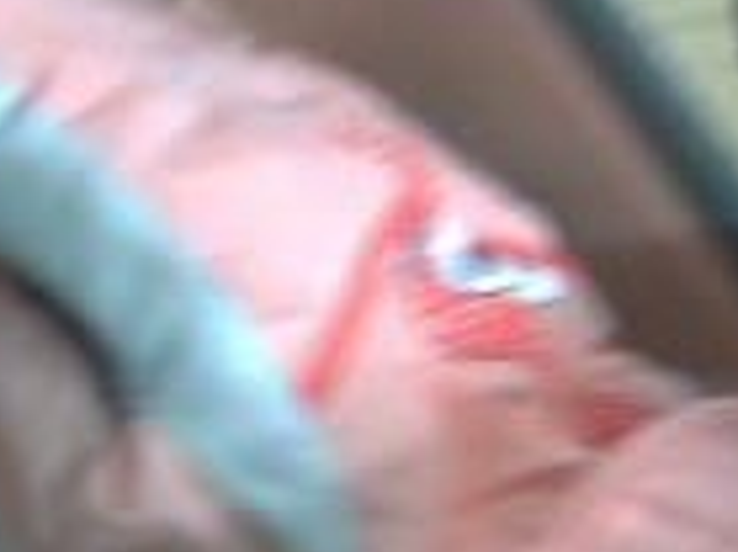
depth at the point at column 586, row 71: 0.198 m
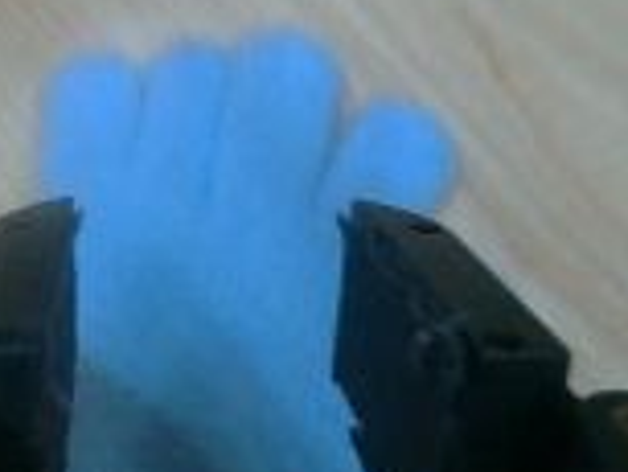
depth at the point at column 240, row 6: 0.178 m
